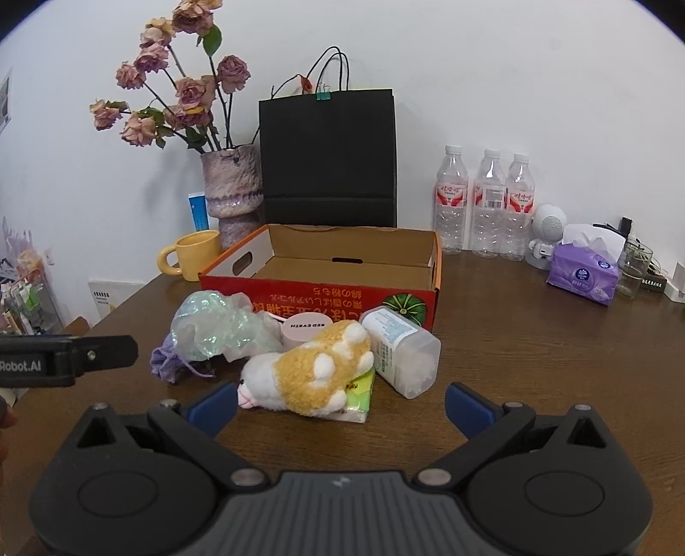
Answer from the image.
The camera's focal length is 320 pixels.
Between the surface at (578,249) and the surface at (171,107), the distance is 87.6 centimeters.
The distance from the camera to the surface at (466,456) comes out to 6.2 centimeters.
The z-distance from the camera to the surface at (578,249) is 46.3 centimeters.
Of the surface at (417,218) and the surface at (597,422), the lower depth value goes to the surface at (597,422).
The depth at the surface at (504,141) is 53.4 centimeters.
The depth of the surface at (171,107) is 52.0 centimeters.
